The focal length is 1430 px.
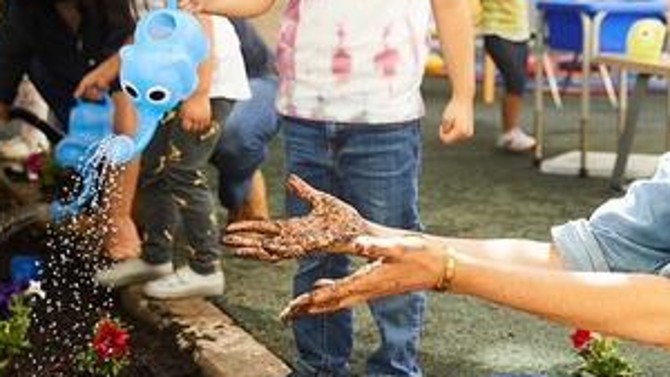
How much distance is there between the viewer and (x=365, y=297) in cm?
191

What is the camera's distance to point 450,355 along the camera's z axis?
3766mm

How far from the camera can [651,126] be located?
835cm

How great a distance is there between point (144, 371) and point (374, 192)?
2.84 feet

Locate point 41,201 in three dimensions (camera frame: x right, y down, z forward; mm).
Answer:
(-1011, 46, 4908)

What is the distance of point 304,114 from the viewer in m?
3.24

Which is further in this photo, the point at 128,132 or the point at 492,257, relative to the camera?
the point at 128,132

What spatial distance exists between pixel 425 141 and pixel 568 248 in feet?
16.9

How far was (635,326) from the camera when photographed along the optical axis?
1984mm

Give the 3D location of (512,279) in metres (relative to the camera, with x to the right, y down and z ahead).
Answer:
(0.24, 0.13, 1.97)

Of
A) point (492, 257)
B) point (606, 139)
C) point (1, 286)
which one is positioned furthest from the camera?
point (606, 139)

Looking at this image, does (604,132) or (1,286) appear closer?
(1,286)

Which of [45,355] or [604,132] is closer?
[45,355]

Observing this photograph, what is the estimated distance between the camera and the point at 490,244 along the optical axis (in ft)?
7.69

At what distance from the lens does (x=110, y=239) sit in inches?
167

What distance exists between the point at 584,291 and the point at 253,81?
2.59 m

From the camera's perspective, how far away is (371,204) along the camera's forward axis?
3210 millimetres

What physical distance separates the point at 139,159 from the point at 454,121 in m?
1.12

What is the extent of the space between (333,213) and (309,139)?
1.30 meters

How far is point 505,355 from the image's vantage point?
12.4 feet

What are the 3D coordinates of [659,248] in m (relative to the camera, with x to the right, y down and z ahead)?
(0.55, 0.10, 2.44)

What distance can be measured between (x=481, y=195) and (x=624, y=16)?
1.66m

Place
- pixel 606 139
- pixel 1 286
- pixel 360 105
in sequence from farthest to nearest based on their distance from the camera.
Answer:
pixel 606 139 → pixel 1 286 → pixel 360 105
